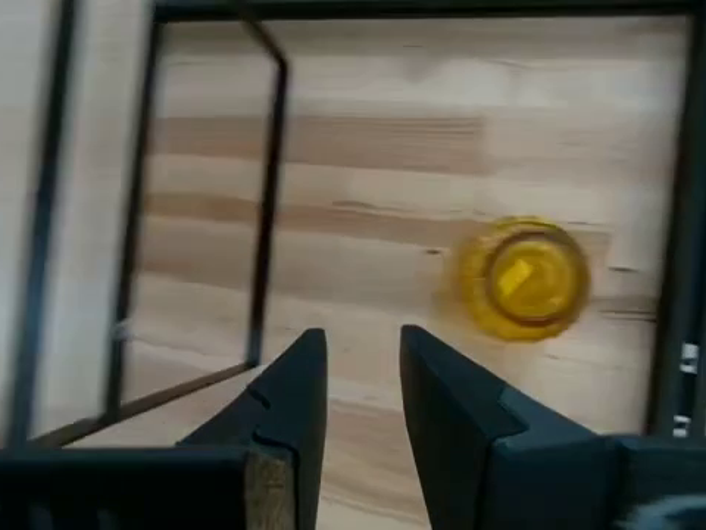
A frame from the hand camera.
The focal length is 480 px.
Question: depth from camera for the spot at (246, 93)
I need it in cm. Answer in JSON.
Answer: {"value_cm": 32.3}

Question: From this vantage point, how far off is the spot at (83, 273) in cm? Answer in JSON.
Answer: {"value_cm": 17.2}

Question: What's the depth to the spot at (609, 312) in cm? Answer in JSON.
Answer: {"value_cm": 27.4}

Question: How far away does the spot at (239, 427) sit from the point where this was shot in cm? Answer in JSON.
Answer: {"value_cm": 6.1}

Question: closer to camera: the spot at (419, 340) or the spot at (131, 277)? Answer in JSON.
Answer: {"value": "spot at (419, 340)"}

